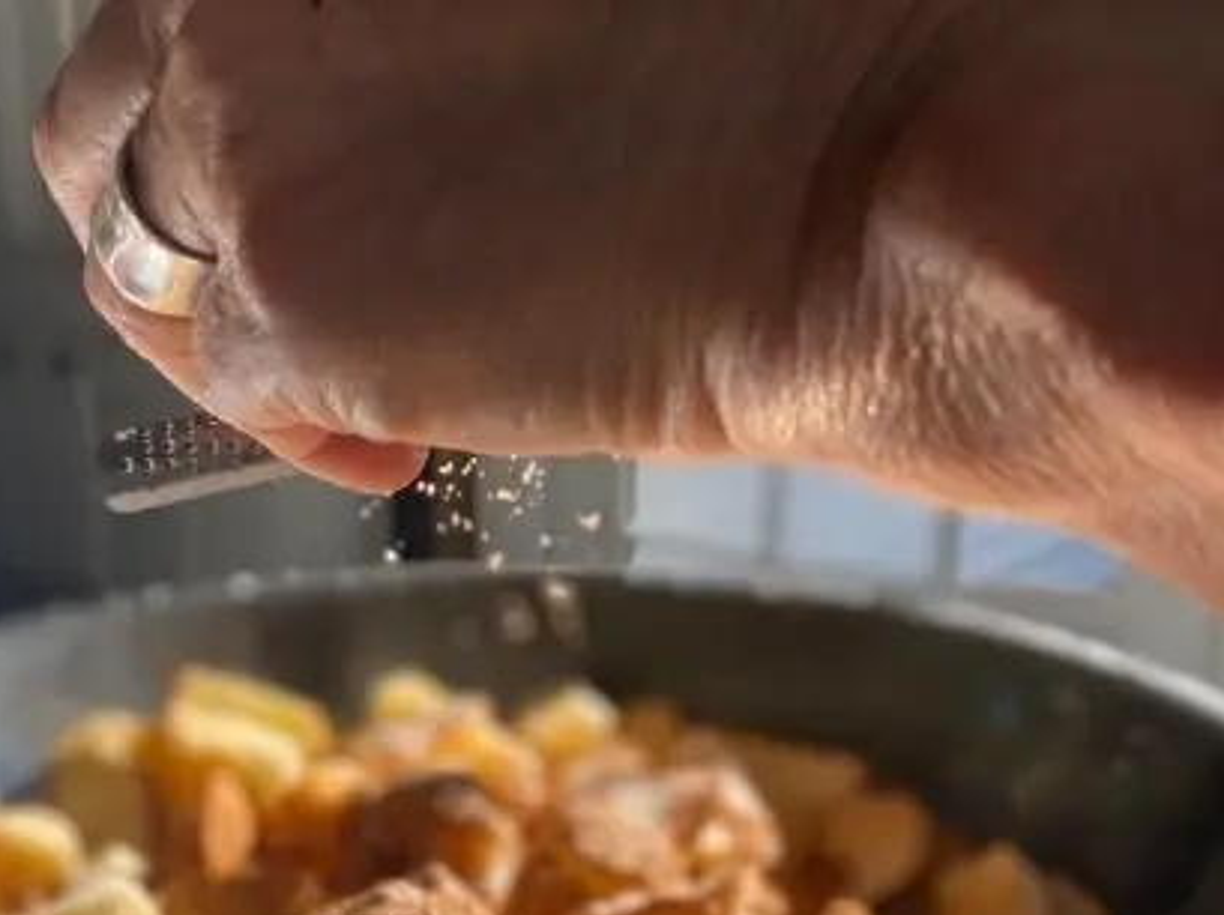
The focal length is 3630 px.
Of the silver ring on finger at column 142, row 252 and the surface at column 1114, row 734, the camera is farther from the surface at column 1114, row 734.
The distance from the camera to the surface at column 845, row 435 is 47 cm.
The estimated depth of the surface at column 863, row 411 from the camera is 47 cm.
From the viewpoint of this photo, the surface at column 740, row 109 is 45 cm away.
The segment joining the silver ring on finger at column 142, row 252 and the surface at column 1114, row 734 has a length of 23 cm.
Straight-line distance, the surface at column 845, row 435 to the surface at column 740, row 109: 4 cm.
